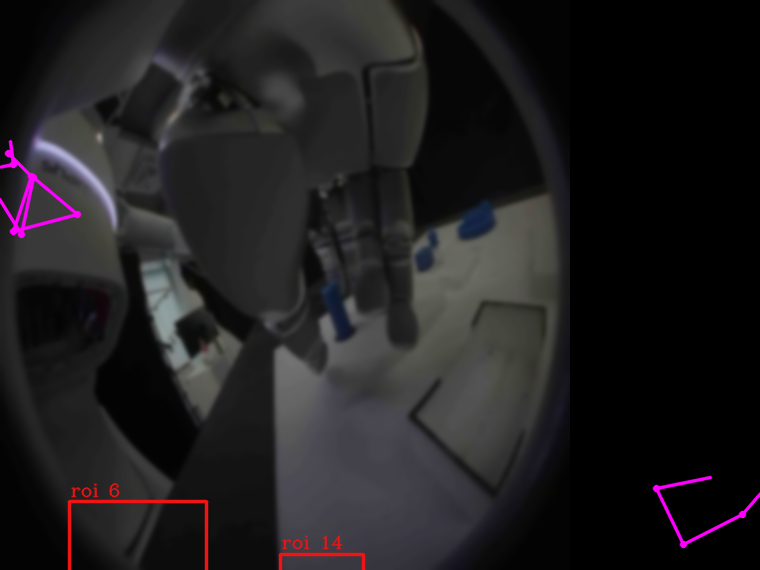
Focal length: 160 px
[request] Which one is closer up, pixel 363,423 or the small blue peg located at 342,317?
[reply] Pixel 363,423.
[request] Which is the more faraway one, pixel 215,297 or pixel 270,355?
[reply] Pixel 215,297.
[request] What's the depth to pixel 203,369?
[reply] Approximately 1.231 m.
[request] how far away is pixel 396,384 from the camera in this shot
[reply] Approximately 0.071 m.
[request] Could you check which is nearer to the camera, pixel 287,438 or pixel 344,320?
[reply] Pixel 287,438.
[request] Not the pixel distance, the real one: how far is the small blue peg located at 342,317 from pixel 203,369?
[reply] Approximately 1.491 m.
